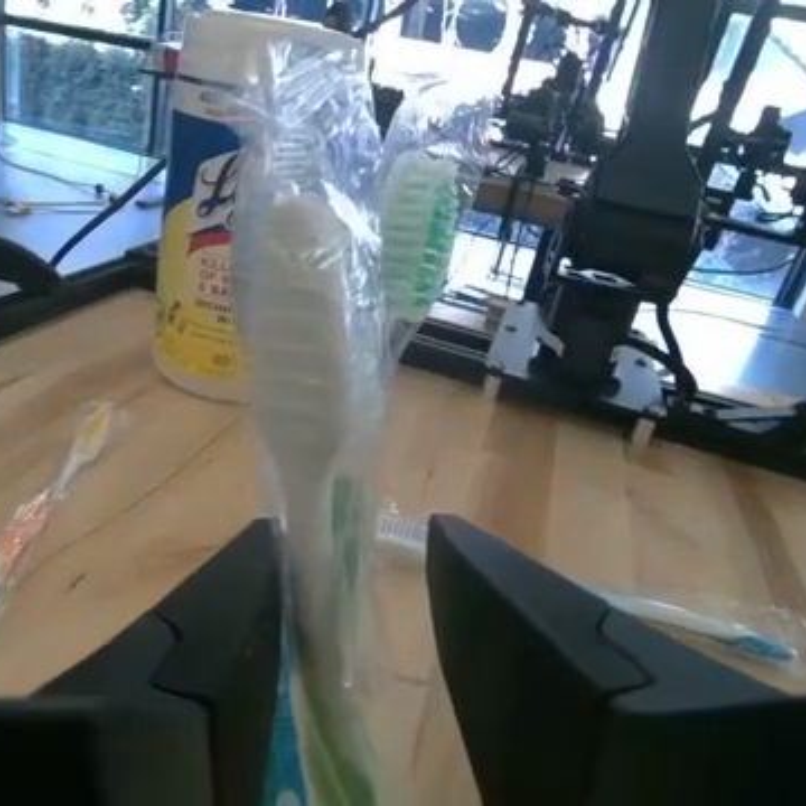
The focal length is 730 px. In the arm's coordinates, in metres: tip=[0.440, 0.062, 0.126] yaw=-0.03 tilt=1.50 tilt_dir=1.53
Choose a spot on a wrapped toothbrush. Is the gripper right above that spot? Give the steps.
Wrapped toothbrush: at (325, 404)
Where the gripper would land: (362, 536)
Error right in the picture ≈ -0.009 m
Error up in the picture ≈ 0.004 m
Picture right, in the arm's axes = (cos(yaw), sin(yaw)) = (cos(-0.03), sin(-0.03)) = (1.000, -0.030)
Picture up, in the arm's axes = (-sin(yaw), cos(yaw)) = (0.030, 1.000)
Move = error right × picture right + error up × picture up = -0.009 × (1.000, -0.030) + 0.004 × (0.030, 1.000) = (-0.009, 0.004) m
Goal = tip + move = (0.440, 0.062) + (-0.009, 0.004) = (0.431, 0.066) m
Distance to move = √((-0.009)² + 0.004²) = 0.010 m
Lined up (within 0.02 m)? 0.010 < 0.02, so yes
